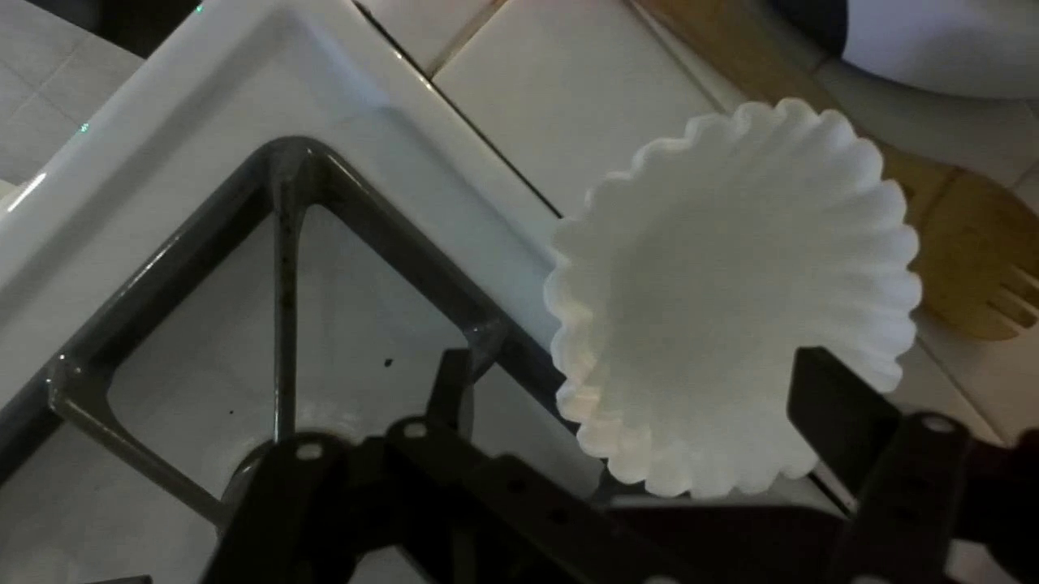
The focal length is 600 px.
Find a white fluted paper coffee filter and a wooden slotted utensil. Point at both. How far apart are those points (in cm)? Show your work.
White fluted paper coffee filter: at (730, 275), depth ≈ 27.1 cm
Wooden slotted utensil: at (974, 251), depth ≈ 28.2 cm
Difference in the image plane ≈ 12.0 cm
Depth difference = 28.2 − 27.1 = 1.1 cm
Distance = √(difference in the image plane² + depth difference²) = √(12.0² + 1.1²) = 12.1 cm
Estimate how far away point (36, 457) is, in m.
0.262
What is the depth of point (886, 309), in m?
0.233
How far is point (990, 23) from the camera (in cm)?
21.1
